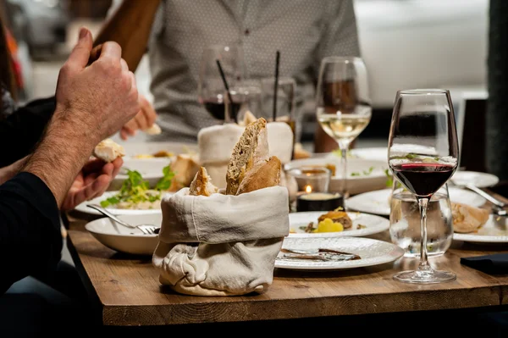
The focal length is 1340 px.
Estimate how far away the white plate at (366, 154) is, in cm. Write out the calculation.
Endpoints: (350, 153), (387, 154)
Physical span ≈ 7.2 cm
Span in the image = √((387 − 350)² + (154 − 153)²) = 37 px
Distance from the camera = focal length × physical span / span in the image = 1340 × 7.2 / 37 = 260.8 cm
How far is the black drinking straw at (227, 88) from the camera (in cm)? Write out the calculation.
Endpoints: (219, 59), (235, 122)
Physical span ≈ 11.0 cm
Span in the image = √((235 − 219)² + (122 − 59)²) = 65 px
Distance from the camera = focal length × physical span / span in the image = 1340 × 11.0 / 65 = 226.8 cm
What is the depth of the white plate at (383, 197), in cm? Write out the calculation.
Endpoints: (345, 203), (484, 198)
Physical span ≈ 21.8 cm
Span in the image = √((484 − 345)² + (203 − 198)²) = 139 px
Distance from the camera = focal length × physical span / span in the image = 1340 × 21.8 / 139 = 210.2 cm
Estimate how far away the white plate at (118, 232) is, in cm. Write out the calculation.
Endpoints: (85, 225), (161, 223)
Physical span ≈ 10.1 cm
Span in the image = √((161 − 85)² + (225 − 223)²) = 76 px
Distance from the camera = focal length × physical span / span in the image = 1340 × 10.1 / 76 = 178.1 cm
